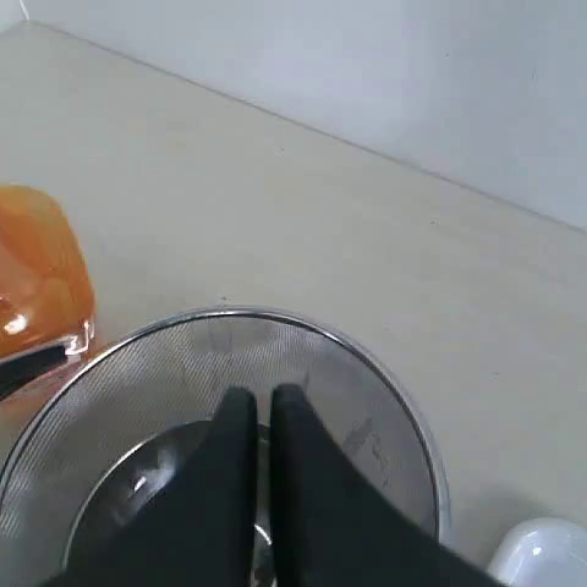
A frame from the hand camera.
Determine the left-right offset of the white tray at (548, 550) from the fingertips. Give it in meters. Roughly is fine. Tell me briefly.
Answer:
Should be 0.17 m right.
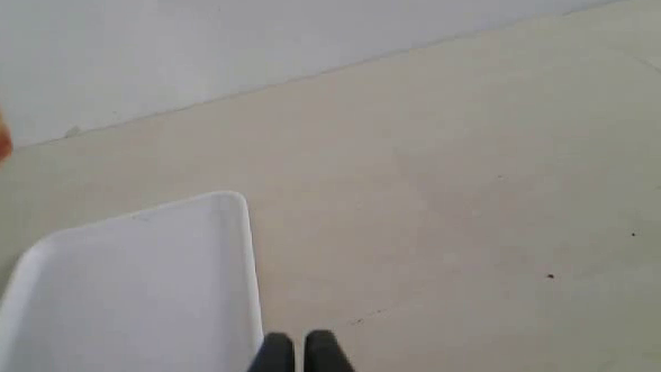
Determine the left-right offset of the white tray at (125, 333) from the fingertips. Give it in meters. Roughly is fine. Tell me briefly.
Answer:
Should be 0.12 m left.
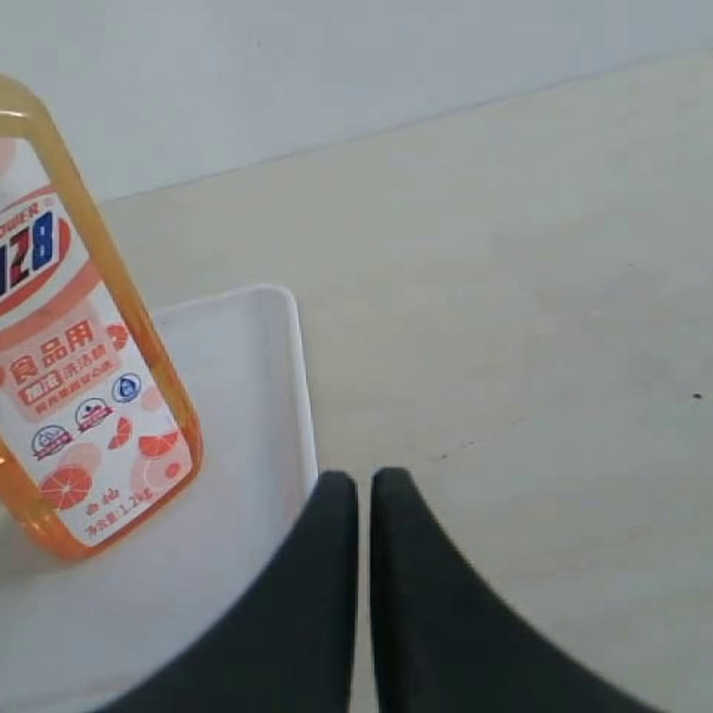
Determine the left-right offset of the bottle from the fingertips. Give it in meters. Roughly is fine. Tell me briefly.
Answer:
Should be 0.13 m left.
